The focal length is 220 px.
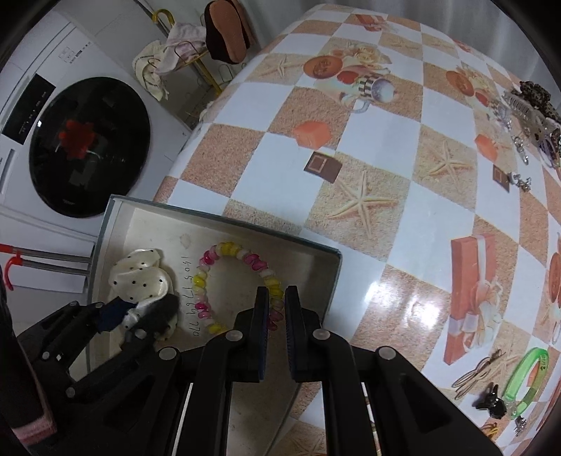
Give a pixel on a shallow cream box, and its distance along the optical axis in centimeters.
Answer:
(330, 281), 13.2 centimeters

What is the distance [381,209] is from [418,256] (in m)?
0.04

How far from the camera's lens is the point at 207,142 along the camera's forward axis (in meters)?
0.19

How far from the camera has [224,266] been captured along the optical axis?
153 millimetres

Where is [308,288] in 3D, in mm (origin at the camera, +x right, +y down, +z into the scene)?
(22, 32, 136)

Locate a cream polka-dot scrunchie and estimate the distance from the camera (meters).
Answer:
(140,274), 0.133 meters

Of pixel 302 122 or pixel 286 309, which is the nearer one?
pixel 286 309

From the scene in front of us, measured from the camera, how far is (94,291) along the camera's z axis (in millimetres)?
158

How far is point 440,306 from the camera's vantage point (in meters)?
0.11

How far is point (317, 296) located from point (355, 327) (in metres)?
0.03

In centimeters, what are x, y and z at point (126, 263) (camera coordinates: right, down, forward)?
(-11.0, 1.8, 13.2)

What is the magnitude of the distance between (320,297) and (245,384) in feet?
0.28

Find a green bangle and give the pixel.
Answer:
(526, 379)

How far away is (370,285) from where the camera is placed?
0.427 feet

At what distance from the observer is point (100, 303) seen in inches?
4.56

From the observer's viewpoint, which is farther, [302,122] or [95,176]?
[95,176]

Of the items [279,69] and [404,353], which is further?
[279,69]

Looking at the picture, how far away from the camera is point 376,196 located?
140mm

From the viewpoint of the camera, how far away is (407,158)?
13.8 cm

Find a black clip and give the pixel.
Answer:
[491,403]

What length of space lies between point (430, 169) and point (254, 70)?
0.22 metres
